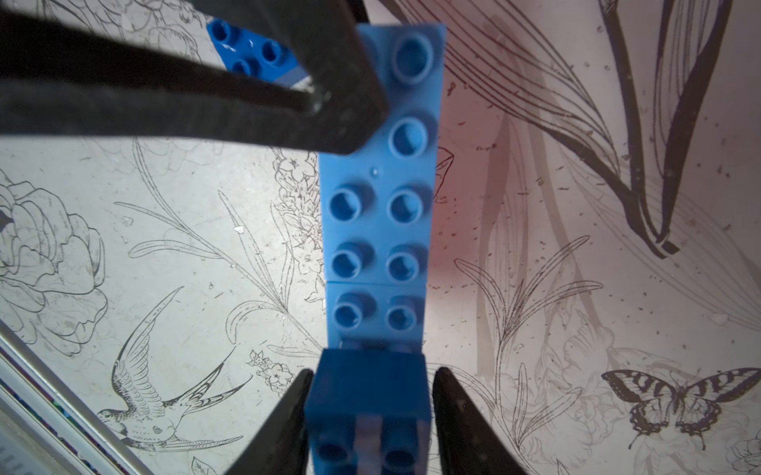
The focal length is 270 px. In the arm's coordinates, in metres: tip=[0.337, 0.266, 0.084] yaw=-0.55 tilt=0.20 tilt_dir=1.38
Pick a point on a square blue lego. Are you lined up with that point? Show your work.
Square blue lego: pixel (368, 391)
Spot straight below the gripper: (376, 384)
Offset right in the image ≈ -0.001 m
Offset up in the image ≈ 0.018 m, ignoring height (the point only appears below the landing spot because of the viewpoint)
Image right, in the arm's axes = (cos(yaw), sin(yaw)) = (cos(-0.55), sin(-0.55)) = (0.853, -0.523)
Image up, in the arm's axes = (-sin(yaw), cos(yaw)) = (0.523, 0.853)
Move = offset right · image right + offset up · image up = -0.001 · (0.853, -0.523) + 0.018 · (0.523, 0.853) = (0.009, 0.016) m
New position = tip + move = (0.337, 0.266) + (0.009, 0.016) = (0.346, 0.282) m
Length of the move = √(0.009² + 0.016²) = 0.018 m
Lined up (within 0.02 m)? 0.018 < 0.02, so yes
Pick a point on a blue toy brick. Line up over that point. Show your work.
Blue toy brick: pixel (378, 230)
Spot straight below the gripper: (376, 384)
Offset right in the image ≈ 0.001 m
Offset up in the image ≈ 0.054 m
Image right, in the arm's axes = (cos(yaw), sin(yaw)) = (cos(-0.55), sin(-0.55)) = (0.853, -0.523)
Image up, in the arm's axes = (-sin(yaw), cos(yaw)) = (0.523, 0.853)
Move = offset right · image right + offset up · image up = 0.001 · (0.853, -0.523) + 0.054 · (0.523, 0.853) = (0.029, 0.046) m
New position = tip + move = (0.337, 0.266) + (0.029, 0.046) = (0.366, 0.312) m
Length of the move = √(0.029² + 0.046²) = 0.054 m
Already lined up (within 0.02 m)? 0.054 ≥ 0.02, so no
